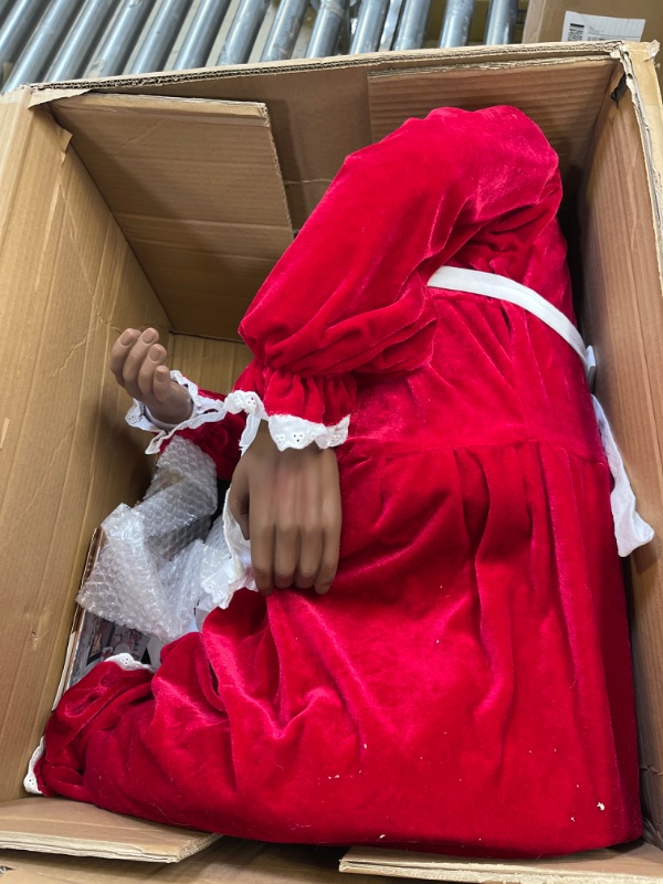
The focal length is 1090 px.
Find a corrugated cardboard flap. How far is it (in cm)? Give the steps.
Position in the image: (189, 197)
Endpoints: (123, 95), (251, 298)
Size in the image = sqrt((251 - 123)^2 + (298 - 95)^2) = 240 px
Physical size ≈ 23.4 cm
Depth = focal length * physical size / size in the image = 1090 * 23.4 / 240 = 106.3 cm
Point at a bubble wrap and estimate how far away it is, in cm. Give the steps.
Position in the image: (167, 550)
Endpoints: (134, 628), (209, 458)
Size in the image = sqrt((209 - 134)^2 + (628 - 458)^2) = 186 px
Physical size ≈ 17.8 cm
Depth = focal length * physical size / size in the image = 1090 * 17.8 / 186 = 104.3 cm
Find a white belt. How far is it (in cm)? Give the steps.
Position in the image: (569, 332)
Endpoints: (476, 270), (653, 535)
Size in the image = sqrt((653 - 476)^2 + (535 - 270)^2) = 319 px
Physical size ≈ 26.7 cm
Depth = focal length * physical size / size in the image = 1090 * 26.7 / 319 = 91.2 cm
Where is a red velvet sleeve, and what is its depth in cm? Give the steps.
Position in the image: (383, 255)
Endpoints: (262, 401), (512, 109)
Size in the image = sqrt((512 - 262)^2 + (401 - 109)^2) = 384 px
Physical size ≈ 28.8 cm
Depth = focal length * physical size / size in the image = 1090 * 28.8 / 384 = 81.8 cm
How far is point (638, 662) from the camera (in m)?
0.877
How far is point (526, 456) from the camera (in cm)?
85.5
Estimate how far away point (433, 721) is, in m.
0.803
